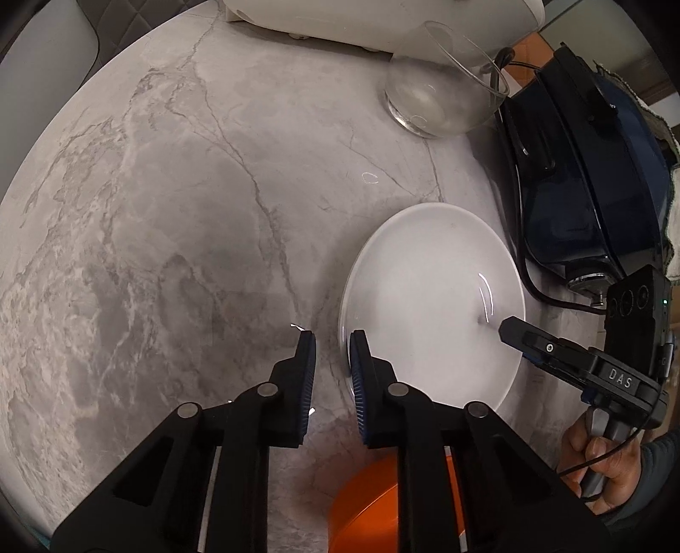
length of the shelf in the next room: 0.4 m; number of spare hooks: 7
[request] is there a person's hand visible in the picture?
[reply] yes, a hand is holding a black gripper device on the right side.
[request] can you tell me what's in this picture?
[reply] a black gripper reaches toward a white plate on a grey marbled table, with a clear glass, an orange object, a dark blue appliance and a hand holding a second gripper around it.
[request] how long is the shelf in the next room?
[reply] the shelf in the next room is 0.4 m long.
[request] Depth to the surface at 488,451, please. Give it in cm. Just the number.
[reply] 4.7
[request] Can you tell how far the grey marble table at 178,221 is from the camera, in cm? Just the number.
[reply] 11.9
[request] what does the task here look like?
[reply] picking up a plate with grippers
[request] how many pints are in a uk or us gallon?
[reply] there are 8 pints in a gallon.
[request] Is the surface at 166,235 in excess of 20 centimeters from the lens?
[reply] No.
